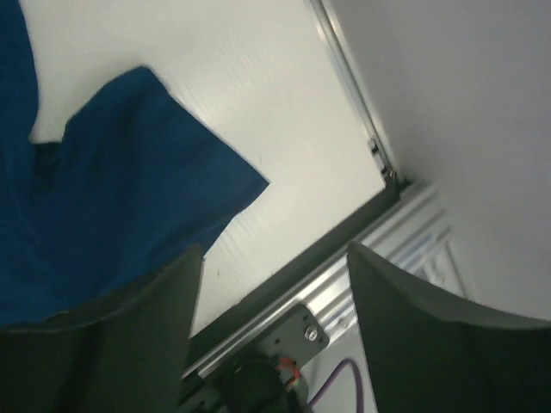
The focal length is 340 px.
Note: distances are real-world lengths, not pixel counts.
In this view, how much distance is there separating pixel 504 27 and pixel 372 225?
0.237m

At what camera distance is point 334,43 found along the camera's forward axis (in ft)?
1.222

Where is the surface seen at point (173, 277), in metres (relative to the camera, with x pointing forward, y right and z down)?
(0.106, -0.033, 0.022)

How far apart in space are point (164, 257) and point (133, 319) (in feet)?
0.835

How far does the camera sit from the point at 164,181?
1.040 feet

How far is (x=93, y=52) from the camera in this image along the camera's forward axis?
0.283 m

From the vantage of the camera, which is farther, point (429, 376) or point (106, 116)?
point (106, 116)

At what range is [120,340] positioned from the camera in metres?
0.071

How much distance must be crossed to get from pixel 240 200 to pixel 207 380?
0.198m

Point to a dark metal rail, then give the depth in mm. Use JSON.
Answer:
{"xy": [340, 251], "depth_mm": 408}

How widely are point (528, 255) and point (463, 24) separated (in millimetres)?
262

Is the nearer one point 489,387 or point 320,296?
point 489,387

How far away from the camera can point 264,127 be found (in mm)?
352

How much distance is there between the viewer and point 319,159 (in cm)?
38.2

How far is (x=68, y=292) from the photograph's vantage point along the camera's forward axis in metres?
0.299

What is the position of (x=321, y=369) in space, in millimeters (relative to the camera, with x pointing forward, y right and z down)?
(430, 57, 207)

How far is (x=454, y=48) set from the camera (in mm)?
297

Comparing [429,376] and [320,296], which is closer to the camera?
[429,376]
